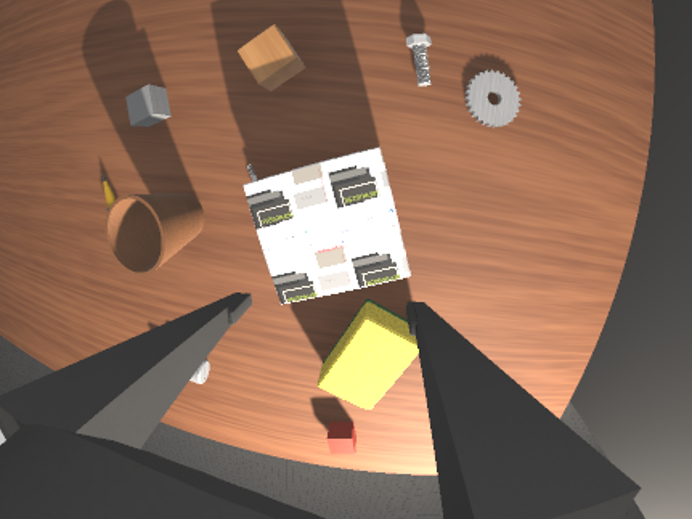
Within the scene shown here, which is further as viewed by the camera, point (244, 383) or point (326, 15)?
point (244, 383)

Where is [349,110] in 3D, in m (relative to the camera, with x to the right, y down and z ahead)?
(0.002, -0.129, 0.274)

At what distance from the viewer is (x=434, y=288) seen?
316 millimetres

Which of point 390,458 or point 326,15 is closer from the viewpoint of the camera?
point 326,15

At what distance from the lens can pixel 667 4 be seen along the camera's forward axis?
0.271m

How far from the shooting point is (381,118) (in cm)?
27.4

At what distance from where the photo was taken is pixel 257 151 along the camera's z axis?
0.292m

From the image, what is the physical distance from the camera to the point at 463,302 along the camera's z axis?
1.045 feet

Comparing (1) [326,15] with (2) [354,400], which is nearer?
(1) [326,15]

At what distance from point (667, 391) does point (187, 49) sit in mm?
760

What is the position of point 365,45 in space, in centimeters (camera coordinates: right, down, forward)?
(1.5, -18.6, 25.4)

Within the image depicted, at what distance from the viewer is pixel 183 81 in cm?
27.6

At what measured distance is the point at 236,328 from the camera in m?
0.351

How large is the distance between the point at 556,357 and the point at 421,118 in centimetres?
30.5

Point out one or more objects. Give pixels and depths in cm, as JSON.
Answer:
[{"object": "bolt", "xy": [419, 57], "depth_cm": 24.2}, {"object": "sponge", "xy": [368, 355], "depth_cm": 29.8}, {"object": "box", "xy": [328, 227], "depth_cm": 23.4}, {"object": "cup", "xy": [143, 233], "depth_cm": 28.1}, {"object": "block", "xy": [270, 58], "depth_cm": 23.1}, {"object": "cube", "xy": [148, 106], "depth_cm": 25.7}]

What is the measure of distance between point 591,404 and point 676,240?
0.348 m

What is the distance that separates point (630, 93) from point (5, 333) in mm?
1073

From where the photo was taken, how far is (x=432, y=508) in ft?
5.702
